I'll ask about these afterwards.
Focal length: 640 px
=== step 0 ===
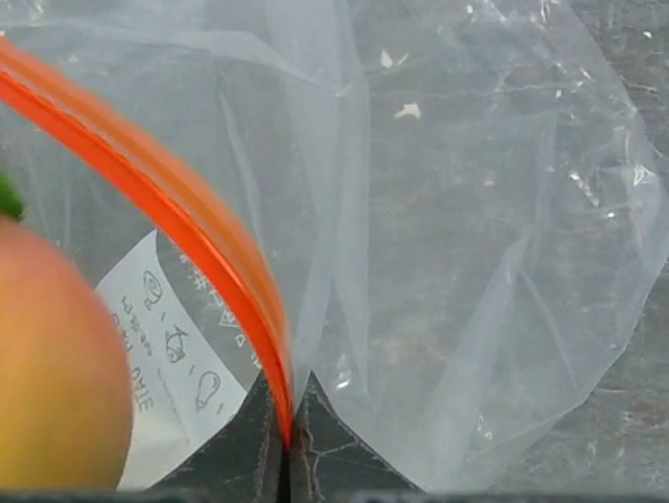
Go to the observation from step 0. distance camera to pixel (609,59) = 0.286 m
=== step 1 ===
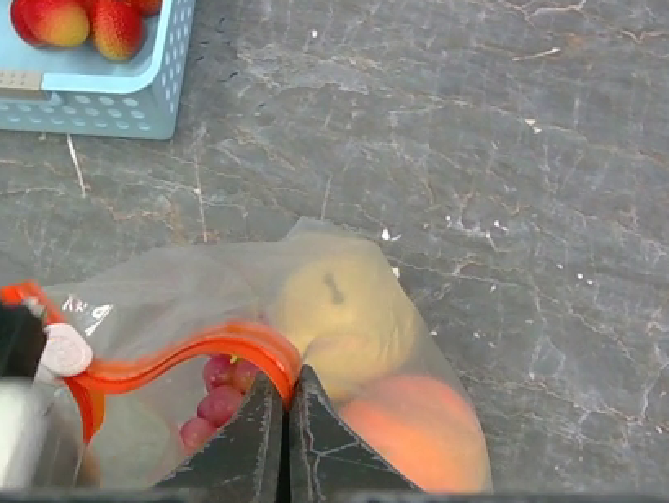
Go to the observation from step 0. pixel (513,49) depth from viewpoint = 0.287 m
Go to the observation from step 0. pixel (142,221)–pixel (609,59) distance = 0.214 m
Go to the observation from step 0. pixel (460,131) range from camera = 0.283 m
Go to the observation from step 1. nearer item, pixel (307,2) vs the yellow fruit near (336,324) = the yellow fruit near (336,324)
